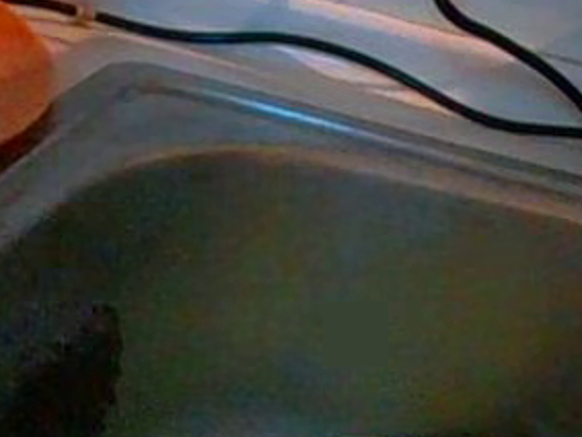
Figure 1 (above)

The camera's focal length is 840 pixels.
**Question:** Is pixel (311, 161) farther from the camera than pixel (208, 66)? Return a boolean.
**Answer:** False

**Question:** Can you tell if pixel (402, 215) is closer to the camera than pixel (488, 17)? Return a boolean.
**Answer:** True

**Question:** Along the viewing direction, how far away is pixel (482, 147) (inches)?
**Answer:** It's roughly 16.2 inches from the lens.

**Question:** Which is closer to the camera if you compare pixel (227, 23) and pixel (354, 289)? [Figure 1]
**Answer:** It looks like pixel (354, 289) is nearer.

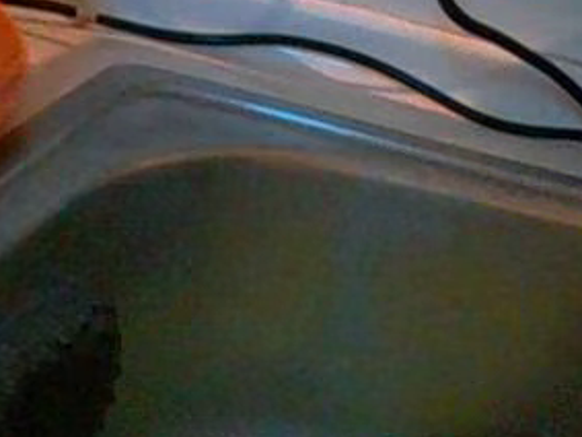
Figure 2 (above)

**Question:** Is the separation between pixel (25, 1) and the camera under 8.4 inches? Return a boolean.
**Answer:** False

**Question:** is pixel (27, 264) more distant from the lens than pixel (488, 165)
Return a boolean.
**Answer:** False

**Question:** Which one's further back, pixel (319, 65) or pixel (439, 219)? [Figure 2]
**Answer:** Pixel (319, 65), by depth.

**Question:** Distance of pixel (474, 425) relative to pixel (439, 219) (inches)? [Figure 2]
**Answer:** About 4.4 inches.

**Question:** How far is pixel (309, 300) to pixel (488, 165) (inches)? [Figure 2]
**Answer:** Close to 4.1 inches.

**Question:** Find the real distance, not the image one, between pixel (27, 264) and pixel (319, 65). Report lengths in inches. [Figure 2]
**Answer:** Around 8.8 inches, point to point.

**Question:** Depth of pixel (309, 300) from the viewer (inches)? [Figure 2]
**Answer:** Around 14.7 inches.

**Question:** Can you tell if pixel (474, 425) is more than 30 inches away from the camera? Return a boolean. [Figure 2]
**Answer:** False

